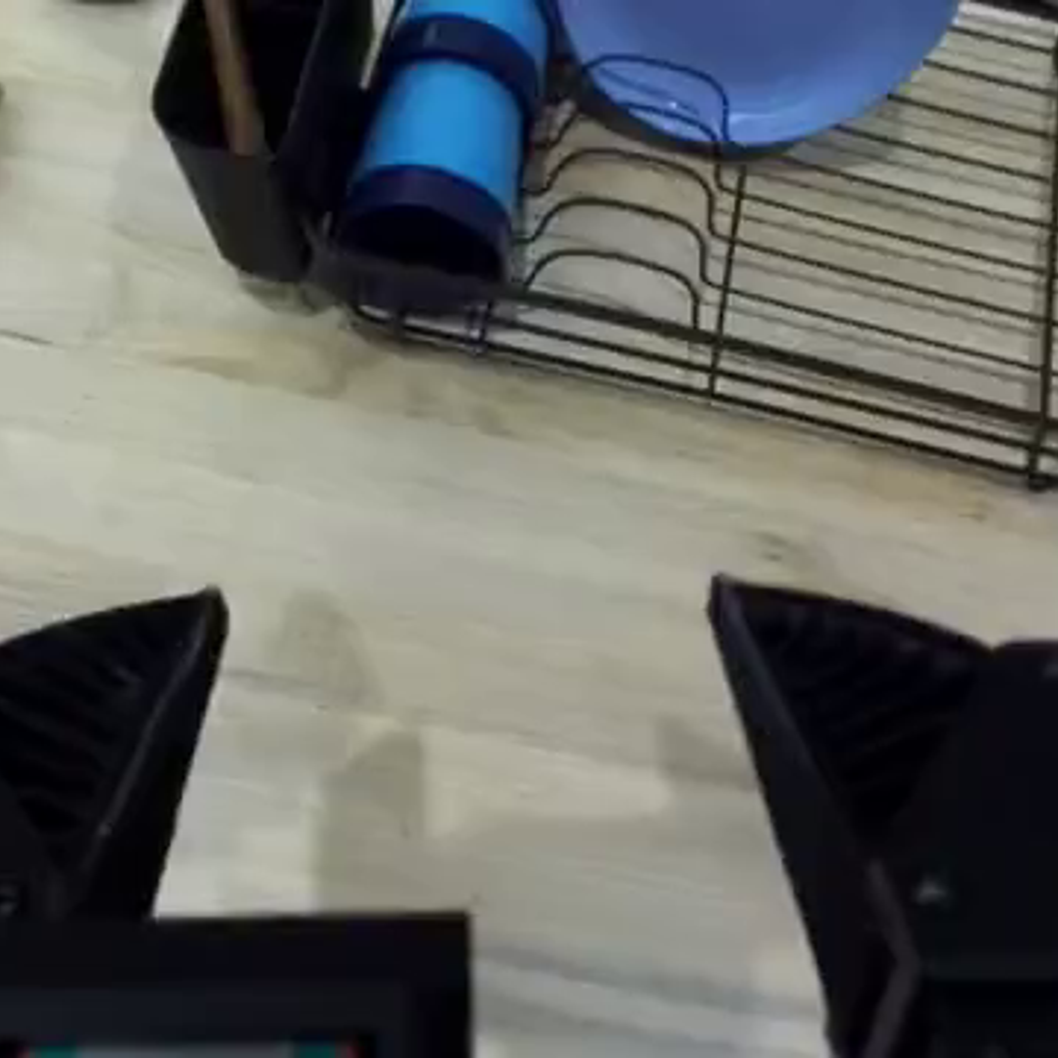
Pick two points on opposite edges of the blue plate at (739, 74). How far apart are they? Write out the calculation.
Actual size ≈ 14.6 cm
Opposite edges: (586, 76), (906, 76)
Apparent size = 906 - 586 = 320 px
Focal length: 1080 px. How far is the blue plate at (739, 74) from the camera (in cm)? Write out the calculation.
Depth = focal length · actual size / apparent size = 1080 · 14.6 / 320 = 49.3 cm
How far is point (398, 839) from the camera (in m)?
0.446
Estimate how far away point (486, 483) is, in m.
0.493
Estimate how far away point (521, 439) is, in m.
0.501
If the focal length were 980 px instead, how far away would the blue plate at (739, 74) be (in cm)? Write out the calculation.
Depth = focal length · actual size / apparent size = 980 · 14.6 / 320 = 44.7 cm
